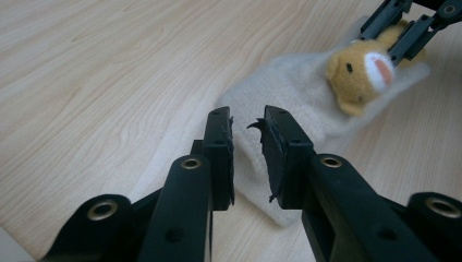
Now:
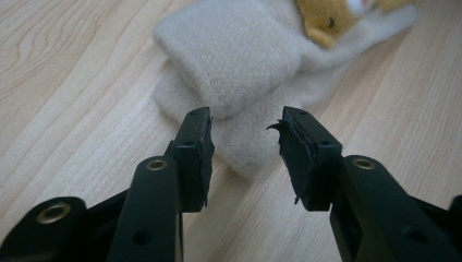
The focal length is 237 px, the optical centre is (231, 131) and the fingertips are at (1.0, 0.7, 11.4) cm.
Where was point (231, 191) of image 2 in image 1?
[273, 237]
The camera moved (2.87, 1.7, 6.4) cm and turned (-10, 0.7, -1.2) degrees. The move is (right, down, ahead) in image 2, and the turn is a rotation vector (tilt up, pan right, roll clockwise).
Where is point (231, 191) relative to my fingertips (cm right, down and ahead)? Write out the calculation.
Match in image 1: (273, 237)
Lens distortion: small
Without the rotation = (273, 237) rotated by (10, -0.7, 1.2) degrees = (266, 191)
Parallax in x = 266 - 231 = 35 px
Pixels from centre = 266 - 231 = 35 px
Depth = (focal length * move right - pixels from centre * move ahead) / parallax = (237 * 2.87 - 35 * 6.4) / 35 = (680.19 - 224) / 35 = 456.19 / 35 = 13.0 cm
Right of the camera = (x - centre x) * depth / focal length = (231 - 231) * 13.0 / 237 = 0.0 cm
Down from the camera = (y - centre y) * depth / focal length = (191 - 131) * 13.0 / 237 = 3.3 cm
Offset = (right, down, depth) - fingertips = (0.0, 3.3, 13.0) - (1.0, 0.7, 11.4) = (-1.0, 2.6, 1.6) cm
Would closing now pinch that exact spot? no
